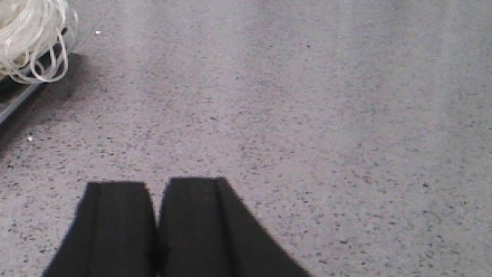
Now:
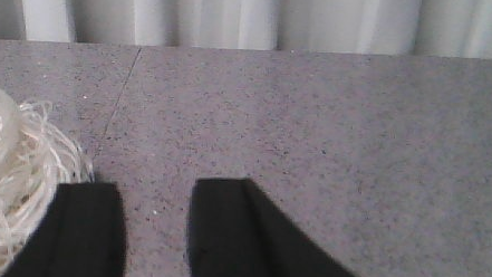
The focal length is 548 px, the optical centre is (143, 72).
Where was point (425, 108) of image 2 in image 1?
[410, 21]
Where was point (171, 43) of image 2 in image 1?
out of view
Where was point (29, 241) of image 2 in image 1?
on the gripper
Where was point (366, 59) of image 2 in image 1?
out of view
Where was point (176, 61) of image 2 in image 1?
out of view
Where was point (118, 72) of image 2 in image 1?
out of view
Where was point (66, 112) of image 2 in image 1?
hidden
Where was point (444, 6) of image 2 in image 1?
out of view
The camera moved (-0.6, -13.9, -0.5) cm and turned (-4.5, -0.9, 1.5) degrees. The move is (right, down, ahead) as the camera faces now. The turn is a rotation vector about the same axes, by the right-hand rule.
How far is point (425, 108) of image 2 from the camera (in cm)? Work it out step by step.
Same point in image 1: (410, 21)
Lens distortion: small
Without the rotation = (410, 21) rotated by (4.5, 0.9, -1.5) degrees = (422, -31)
Disparity in y = -31 − 108 = -139 px
Pixels from centre = -31 − 72 = -103 px
Depth = (focal length × move down − pixels from centre × move ahead) ÷ disparity = (548 × (-13.9) − (-103) × (-0.5)) ÷ (-139) = (-7617.2 − 51.5) ÷ (-139) = -7668.7 ÷ (-139) = 55.2 cm
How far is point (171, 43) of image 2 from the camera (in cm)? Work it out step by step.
Same point in image 1: out of view, so can't triangulate
Depth ≈ 72.5 cm
